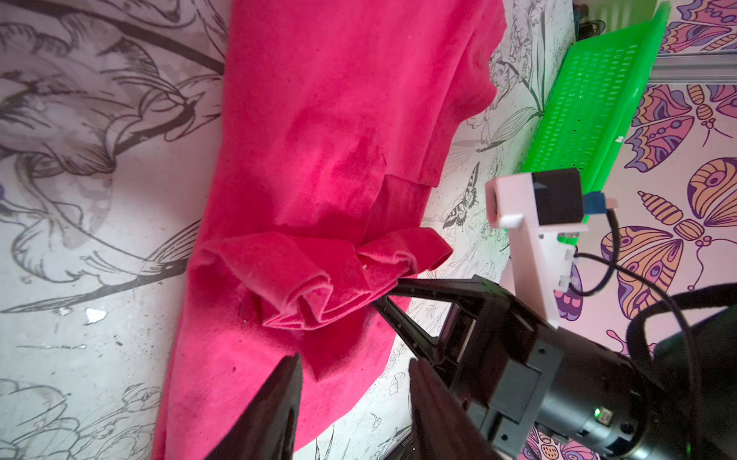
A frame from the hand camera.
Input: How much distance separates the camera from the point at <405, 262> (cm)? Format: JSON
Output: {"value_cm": 17.3}
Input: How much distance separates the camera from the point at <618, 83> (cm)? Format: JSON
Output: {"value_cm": 34.2}
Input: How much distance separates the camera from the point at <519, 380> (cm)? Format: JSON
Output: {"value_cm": 12.6}
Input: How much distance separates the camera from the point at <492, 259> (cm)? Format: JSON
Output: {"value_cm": 50.0}
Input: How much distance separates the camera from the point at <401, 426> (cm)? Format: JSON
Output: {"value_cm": 44.4}
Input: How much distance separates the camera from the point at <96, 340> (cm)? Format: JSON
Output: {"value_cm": 11.0}
